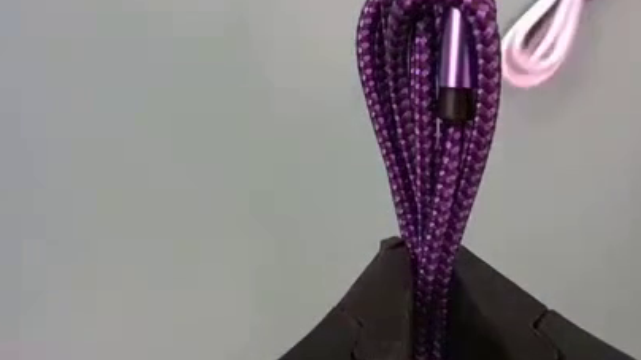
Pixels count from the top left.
I want to know how far the surface at [549, 80] is from the camera. Answer in a sentence.
The depth is 25.6 cm.
The surface at [257, 132] — depth? Tell me briefly.
Roughly 22.3 cm from the viewpoint.
camera to the surface at [610, 29] distance pls
Tell me briefly.
About 26.0 cm from the camera.
